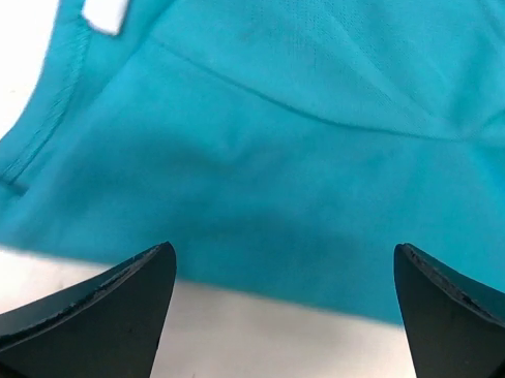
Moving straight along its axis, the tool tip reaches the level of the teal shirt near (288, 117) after 6.1cm.
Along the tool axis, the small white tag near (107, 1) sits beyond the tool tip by 7.9cm.
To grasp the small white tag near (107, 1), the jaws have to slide left.
